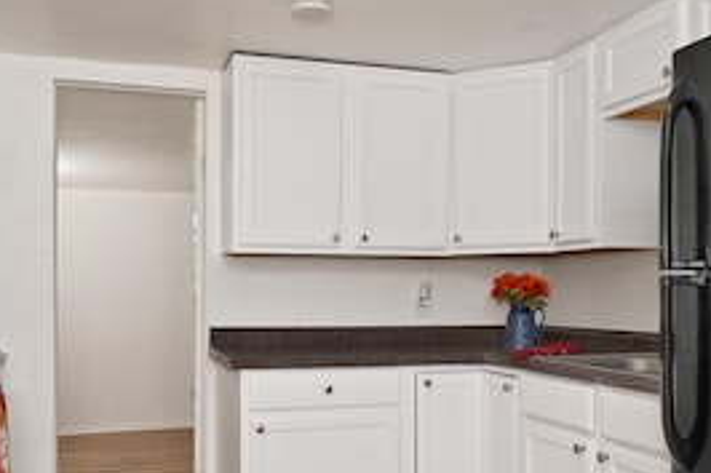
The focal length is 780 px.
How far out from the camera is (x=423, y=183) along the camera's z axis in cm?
333

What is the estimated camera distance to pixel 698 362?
162 cm

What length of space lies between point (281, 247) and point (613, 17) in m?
1.47

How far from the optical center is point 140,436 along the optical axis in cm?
593

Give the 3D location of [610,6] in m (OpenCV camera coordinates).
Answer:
(0.85, -0.76, 2.68)

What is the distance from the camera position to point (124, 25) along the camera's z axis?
9.36 ft

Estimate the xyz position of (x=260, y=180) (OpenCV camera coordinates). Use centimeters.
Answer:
(-37, -21, 310)

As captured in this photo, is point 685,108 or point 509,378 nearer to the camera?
point 685,108

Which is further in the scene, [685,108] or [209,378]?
[209,378]

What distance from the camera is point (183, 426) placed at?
249 inches

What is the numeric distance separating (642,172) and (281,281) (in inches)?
60.8

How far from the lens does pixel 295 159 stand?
315 cm

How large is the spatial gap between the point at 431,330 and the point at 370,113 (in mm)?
1040

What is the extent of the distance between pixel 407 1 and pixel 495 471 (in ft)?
5.53

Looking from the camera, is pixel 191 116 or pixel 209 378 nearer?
pixel 209 378

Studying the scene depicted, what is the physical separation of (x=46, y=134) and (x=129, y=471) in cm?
243

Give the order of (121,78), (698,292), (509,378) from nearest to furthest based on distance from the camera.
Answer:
(698,292), (509,378), (121,78)

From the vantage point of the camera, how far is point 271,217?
3.10 m

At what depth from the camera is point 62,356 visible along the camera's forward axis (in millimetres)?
6169

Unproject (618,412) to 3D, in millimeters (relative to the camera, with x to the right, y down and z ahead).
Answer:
(737, 498, 2148)

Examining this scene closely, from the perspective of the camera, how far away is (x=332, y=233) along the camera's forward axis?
3177mm

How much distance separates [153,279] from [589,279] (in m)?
4.11

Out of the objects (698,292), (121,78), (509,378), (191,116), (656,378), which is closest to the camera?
(698,292)
